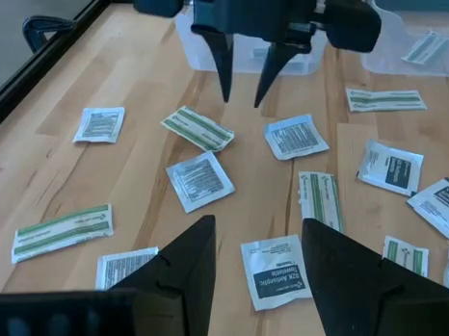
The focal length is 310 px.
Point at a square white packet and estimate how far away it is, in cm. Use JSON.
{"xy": [273, 259], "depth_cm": 25.6}
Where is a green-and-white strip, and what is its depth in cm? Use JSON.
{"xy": [208, 135], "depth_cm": 34.9}
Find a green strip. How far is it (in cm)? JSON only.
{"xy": [101, 208], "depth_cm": 29.6}
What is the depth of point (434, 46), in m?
0.363
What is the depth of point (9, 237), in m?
0.283
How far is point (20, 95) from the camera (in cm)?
40.8
